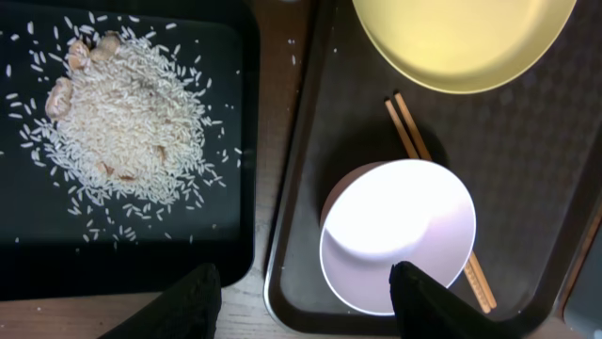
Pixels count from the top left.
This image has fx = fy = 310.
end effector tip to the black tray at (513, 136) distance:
26.4 centimetres
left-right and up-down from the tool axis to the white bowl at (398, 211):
8.1 centimetres to the right, 7.4 centimetres down
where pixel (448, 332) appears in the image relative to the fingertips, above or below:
below
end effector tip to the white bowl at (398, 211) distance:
18.4 centimetres
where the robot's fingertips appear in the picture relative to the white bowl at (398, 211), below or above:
below
